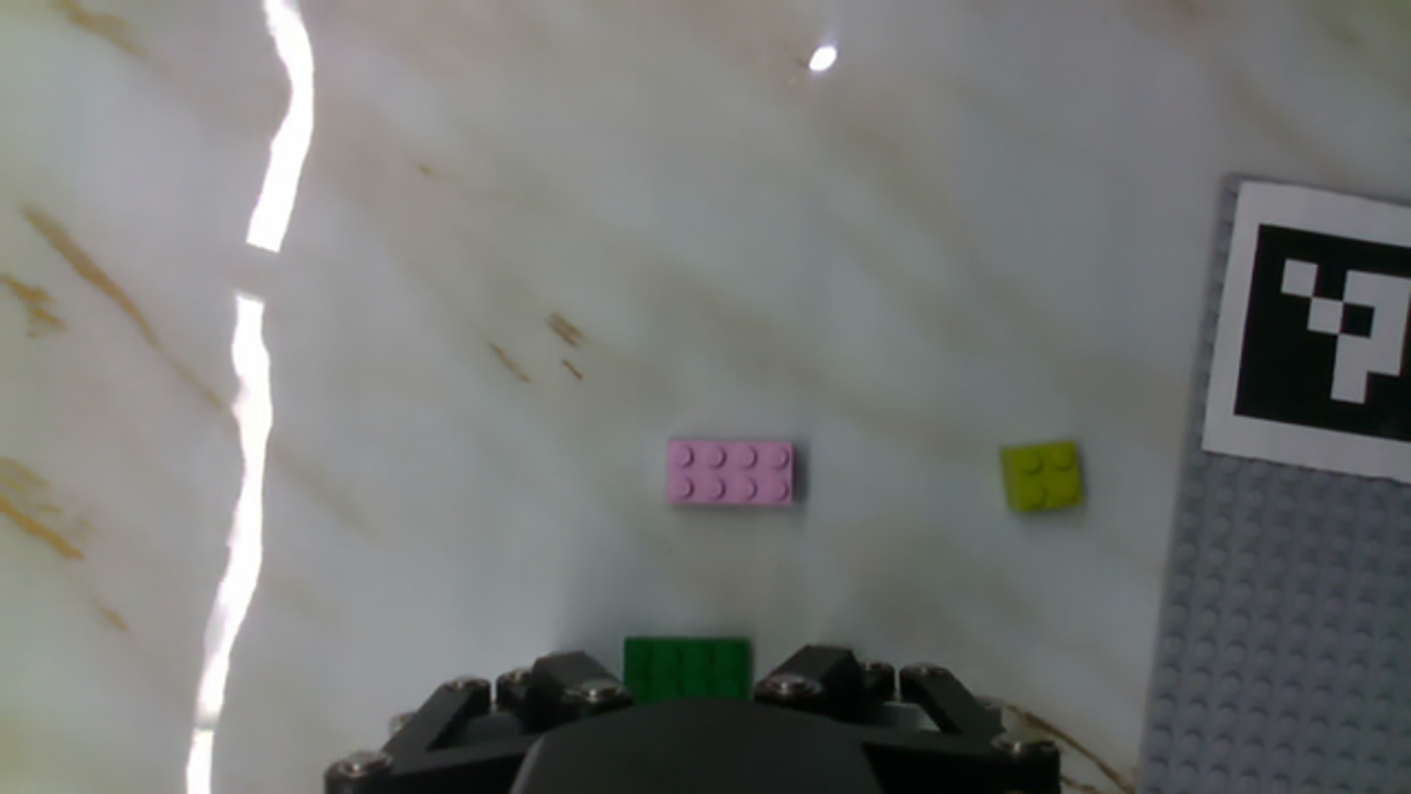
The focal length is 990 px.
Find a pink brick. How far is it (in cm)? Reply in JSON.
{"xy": [722, 473], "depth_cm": 25.0}
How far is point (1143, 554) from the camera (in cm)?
25.9
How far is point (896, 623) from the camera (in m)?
0.258
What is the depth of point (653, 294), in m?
0.260
